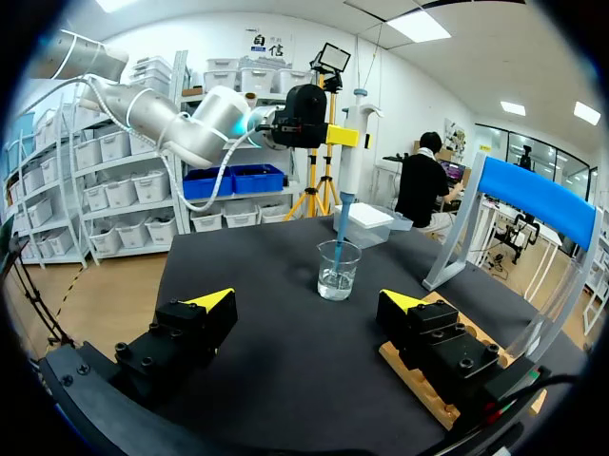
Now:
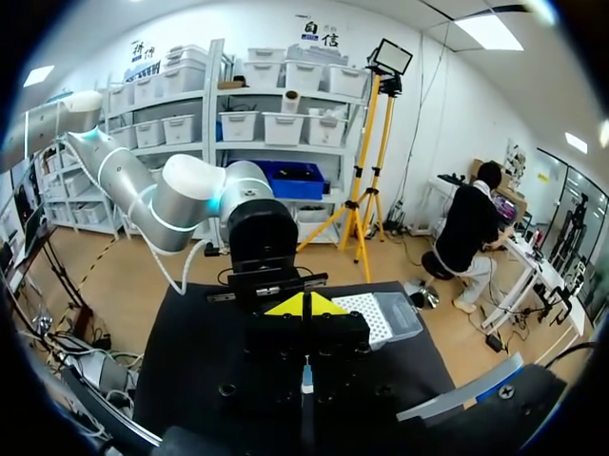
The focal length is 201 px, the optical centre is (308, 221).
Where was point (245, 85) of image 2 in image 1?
[205, 92]
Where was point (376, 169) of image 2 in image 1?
[327, 158]
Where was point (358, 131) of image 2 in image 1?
hidden
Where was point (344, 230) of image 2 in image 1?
[308, 215]
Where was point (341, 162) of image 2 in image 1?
[293, 159]
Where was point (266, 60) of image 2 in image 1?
[224, 69]
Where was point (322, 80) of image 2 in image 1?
[273, 83]
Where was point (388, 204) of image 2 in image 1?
hidden
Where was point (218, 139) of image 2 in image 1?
hidden
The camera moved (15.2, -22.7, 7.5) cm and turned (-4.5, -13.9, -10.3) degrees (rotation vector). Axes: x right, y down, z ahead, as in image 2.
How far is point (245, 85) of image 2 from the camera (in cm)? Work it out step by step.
Match in image 1: (205, 92)
Lens distortion: too large to triangulate
Depth by eye ~ 119.3 cm
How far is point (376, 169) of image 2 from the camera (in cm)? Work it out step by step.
Match in image 1: (327, 158)
Lens distortion: small
Corrected for the turn = (327, 158) rotated by (4.5, 13.9, 10.3) degrees = (393, 145)
Parallax in y = 145 - 169 = -24 px
Pixels from centre = 145 - 221 = -76 px
Depth = (focal length * move down - pixels from centre * move ahead) / parallax = (201 * (-22.7) - (-76) * 7.5) / (-24) = (-4562.7 - (-570)) / (-24) = -3992.7 / (-24) = 166.4 cm
